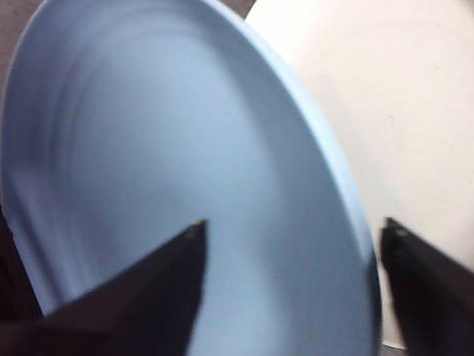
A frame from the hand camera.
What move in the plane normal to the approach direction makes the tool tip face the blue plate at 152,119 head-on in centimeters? Left by 5.2 cm; up by 1.9 cm
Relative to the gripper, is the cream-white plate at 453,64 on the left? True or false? False
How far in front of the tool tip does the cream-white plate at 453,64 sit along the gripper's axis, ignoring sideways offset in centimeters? 10.0 cm
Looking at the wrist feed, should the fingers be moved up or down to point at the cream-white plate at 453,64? Up
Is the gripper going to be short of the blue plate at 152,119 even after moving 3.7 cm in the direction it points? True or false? True
